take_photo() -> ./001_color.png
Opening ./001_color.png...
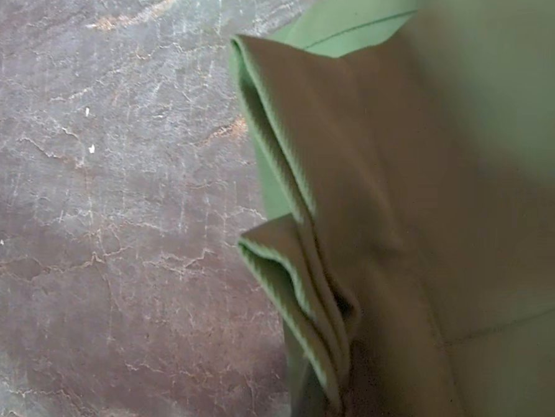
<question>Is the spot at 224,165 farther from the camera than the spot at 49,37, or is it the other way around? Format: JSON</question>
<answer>{"answer": "spot at 49,37"}</answer>
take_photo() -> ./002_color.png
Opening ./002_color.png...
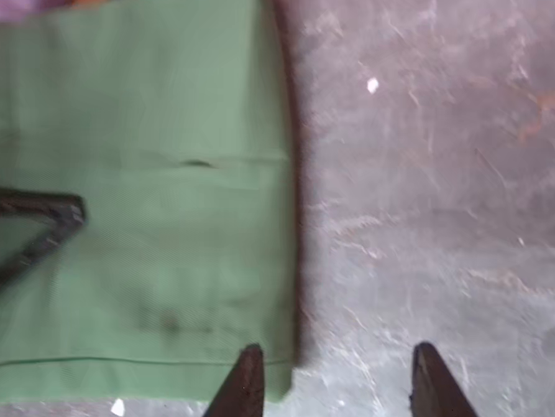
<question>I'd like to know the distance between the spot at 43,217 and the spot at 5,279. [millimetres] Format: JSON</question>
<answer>{"answer_mm": 31}</answer>
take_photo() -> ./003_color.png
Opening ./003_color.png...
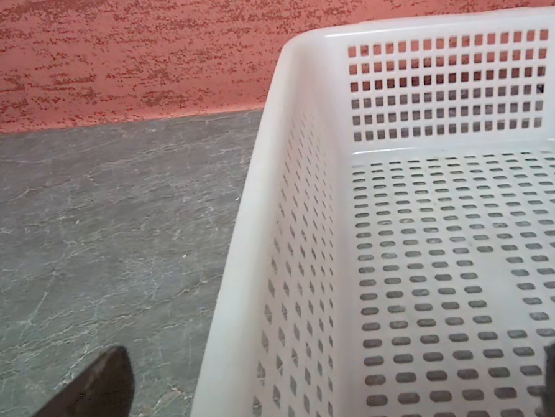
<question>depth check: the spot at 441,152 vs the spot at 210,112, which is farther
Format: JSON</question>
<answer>{"answer": "spot at 210,112"}</answer>
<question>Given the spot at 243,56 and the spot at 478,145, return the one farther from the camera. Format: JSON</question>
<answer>{"answer": "spot at 243,56"}</answer>
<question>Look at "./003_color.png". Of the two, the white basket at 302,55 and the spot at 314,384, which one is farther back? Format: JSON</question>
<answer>{"answer": "white basket at 302,55"}</answer>
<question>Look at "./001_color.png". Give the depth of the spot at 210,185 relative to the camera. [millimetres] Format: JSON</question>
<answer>{"answer_mm": 259}</answer>
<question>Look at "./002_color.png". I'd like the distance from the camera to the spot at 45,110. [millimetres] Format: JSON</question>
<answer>{"answer_mm": 253}</answer>
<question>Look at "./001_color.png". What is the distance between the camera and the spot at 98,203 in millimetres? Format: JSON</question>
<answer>{"answer_mm": 324}</answer>
